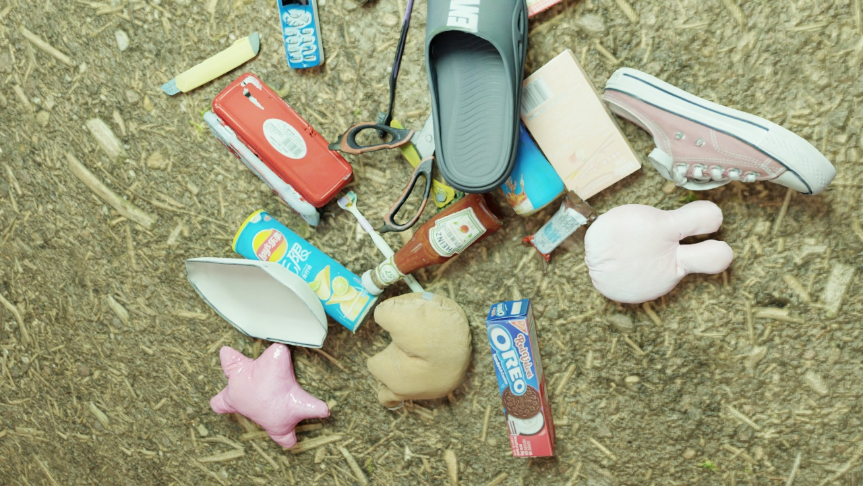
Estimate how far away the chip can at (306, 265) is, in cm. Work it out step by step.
Edge pixels: (241, 225), (368, 312)
Actual size across the view ~ 21.6 cm
Size in pixels = sqrt((368 - 241)**2 + (312 - 225)**2) = 154 px
Focal length ~ 620 px
Distance from the camera = focal length * actual size / size in pixels = 620 * 21.6 / 154 = 87.0 cm
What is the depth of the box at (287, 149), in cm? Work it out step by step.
Edge pixels: (219, 92), (333, 198)
Actual size across the view ~ 21.0 cm
Size in pixels = sqrt((333 - 219)**2 + (198 - 92)**2) = 156 px
Distance from the camera = focal length * actual size / size in pixels = 620 * 21.0 / 156 = 83.5 cm
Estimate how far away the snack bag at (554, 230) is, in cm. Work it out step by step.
Edge pixels: (584, 200), (537, 250)
Actual size across the view ~ 8.3 cm
Size in pixels = sqrt((584 - 537)**2 + (250 - 200)**2) = 69 px
Distance from the camera = focal length * actual size / size in pixels = 620 * 8.3 / 69 = 74.6 cm
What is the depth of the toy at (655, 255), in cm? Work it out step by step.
Edge pixels: (584, 252), (733, 252)
Actual size across the view ~ 17.2 cm
Size in pixels = 733 - 584 = 149 px
Distance from the camera = focal length * actual size / size in pixels = 620 * 17.2 / 149 = 71.6 cm
